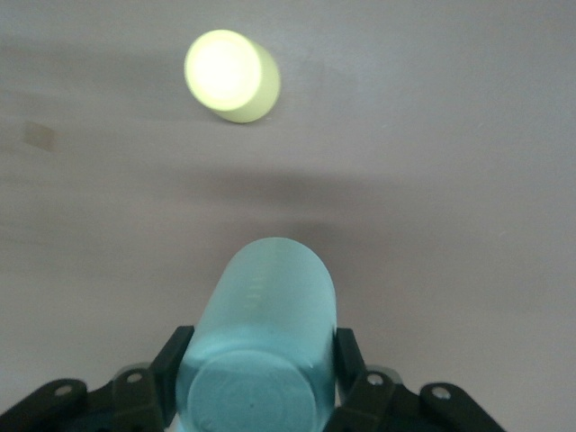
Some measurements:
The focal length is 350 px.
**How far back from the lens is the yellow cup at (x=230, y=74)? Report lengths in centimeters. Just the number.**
25.3

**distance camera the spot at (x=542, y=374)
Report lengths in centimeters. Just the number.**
41.3

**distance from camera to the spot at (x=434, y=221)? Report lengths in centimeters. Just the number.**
36.4

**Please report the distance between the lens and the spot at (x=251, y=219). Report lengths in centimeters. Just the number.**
36.8

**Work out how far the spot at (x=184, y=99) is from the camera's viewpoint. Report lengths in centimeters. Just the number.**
33.6

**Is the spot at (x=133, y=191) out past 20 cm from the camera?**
Yes.

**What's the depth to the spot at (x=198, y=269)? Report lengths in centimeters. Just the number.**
38.5

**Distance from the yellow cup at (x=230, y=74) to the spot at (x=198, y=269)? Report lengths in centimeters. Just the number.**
21.7

